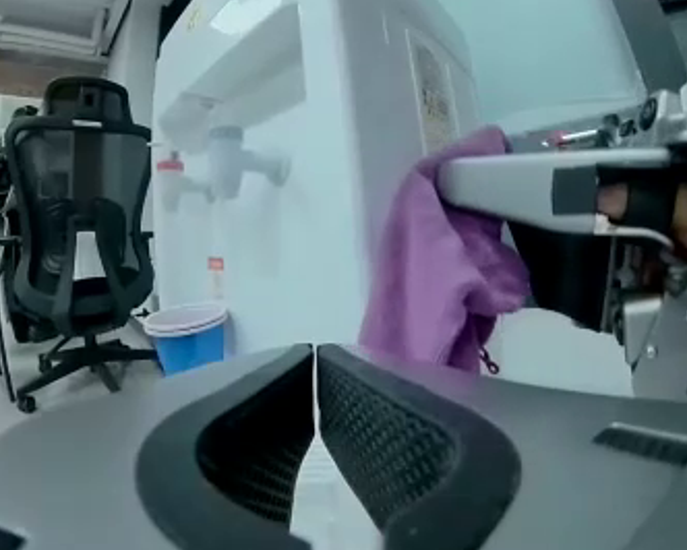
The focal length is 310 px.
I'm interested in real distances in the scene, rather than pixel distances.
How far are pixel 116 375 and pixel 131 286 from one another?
47.5 cm

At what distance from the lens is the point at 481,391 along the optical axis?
0.273ft

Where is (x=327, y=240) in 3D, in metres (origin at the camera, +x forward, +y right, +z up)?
(0.152, -0.007, 0.016)

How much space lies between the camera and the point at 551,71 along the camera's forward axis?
1.810 feet

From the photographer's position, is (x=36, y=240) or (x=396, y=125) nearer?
(x=396, y=125)

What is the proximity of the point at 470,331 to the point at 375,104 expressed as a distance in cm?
12.5

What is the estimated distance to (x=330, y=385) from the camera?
0.357 feet

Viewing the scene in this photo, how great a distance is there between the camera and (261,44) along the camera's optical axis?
0.171 metres

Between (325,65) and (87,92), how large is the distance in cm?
105.0

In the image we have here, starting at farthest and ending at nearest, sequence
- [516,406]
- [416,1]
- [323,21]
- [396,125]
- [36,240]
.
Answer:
[36,240] → [416,1] → [396,125] → [323,21] → [516,406]

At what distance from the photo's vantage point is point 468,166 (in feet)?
0.447

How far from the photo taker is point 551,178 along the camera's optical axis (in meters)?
0.110

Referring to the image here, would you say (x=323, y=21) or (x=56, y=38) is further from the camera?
(x=56, y=38)

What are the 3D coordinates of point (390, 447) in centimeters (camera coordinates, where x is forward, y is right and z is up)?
(8.6, 1.3, -4.8)

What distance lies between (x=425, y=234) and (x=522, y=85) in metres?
0.730

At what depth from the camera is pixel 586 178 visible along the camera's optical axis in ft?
0.332

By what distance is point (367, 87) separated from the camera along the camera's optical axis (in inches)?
5.68

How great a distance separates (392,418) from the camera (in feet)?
0.276

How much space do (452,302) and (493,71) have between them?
78.5 cm

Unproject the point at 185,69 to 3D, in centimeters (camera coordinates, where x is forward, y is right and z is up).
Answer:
(22.2, -14.6, 18.4)

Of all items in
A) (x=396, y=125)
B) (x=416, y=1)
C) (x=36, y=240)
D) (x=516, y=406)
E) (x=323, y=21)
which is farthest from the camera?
(x=36, y=240)

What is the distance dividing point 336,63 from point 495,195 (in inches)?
3.93

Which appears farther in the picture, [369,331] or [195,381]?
[369,331]
